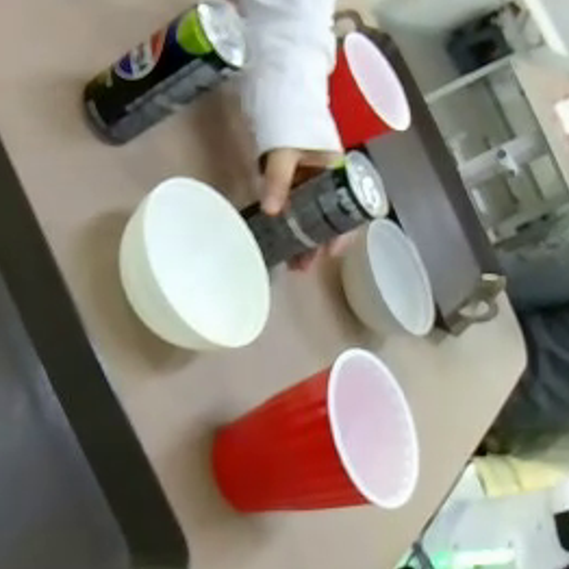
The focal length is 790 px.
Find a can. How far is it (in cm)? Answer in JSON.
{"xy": [198, 48], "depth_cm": 43.1}
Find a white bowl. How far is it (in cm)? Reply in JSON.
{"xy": [192, 266], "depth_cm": 45.7}
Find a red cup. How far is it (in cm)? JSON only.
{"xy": [266, 463], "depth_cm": 41.0}
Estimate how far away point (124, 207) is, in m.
0.474
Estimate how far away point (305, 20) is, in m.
0.528
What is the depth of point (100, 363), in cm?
38.9
